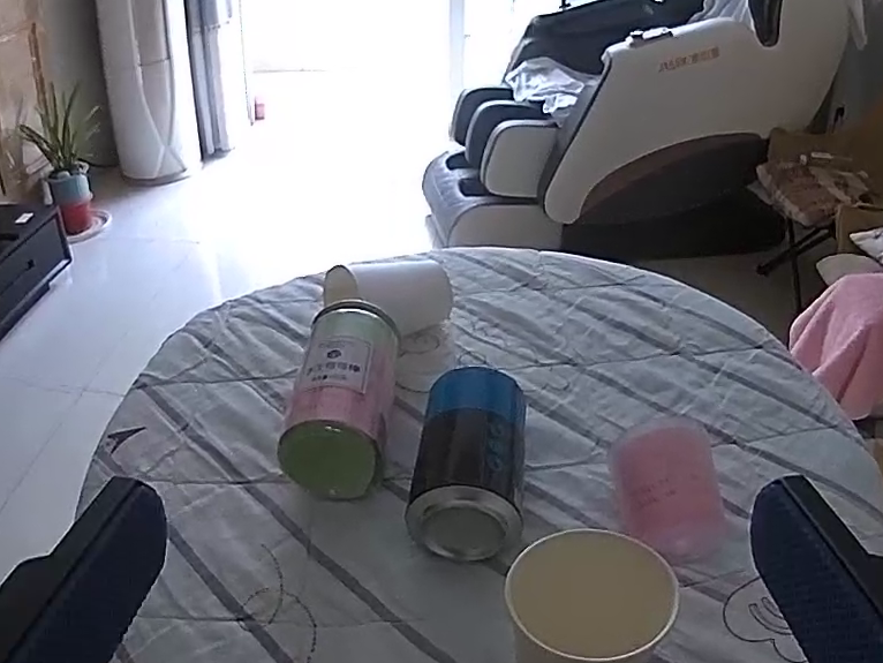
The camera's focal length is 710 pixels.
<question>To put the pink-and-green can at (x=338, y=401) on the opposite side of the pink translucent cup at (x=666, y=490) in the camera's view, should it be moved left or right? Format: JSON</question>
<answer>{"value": "right"}</answer>
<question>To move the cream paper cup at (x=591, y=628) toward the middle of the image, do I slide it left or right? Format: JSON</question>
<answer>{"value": "left"}</answer>
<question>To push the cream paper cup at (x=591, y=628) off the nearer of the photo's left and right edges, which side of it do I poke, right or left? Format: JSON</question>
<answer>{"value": "left"}</answer>
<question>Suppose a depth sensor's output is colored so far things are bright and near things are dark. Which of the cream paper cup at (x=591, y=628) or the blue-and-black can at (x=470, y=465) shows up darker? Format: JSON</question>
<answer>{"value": "the cream paper cup"}</answer>
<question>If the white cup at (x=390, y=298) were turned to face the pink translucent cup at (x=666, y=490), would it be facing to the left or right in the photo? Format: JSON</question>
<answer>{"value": "right"}</answer>
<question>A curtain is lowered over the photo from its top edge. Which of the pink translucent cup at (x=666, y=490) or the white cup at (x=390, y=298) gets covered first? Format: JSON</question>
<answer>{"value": "the white cup"}</answer>
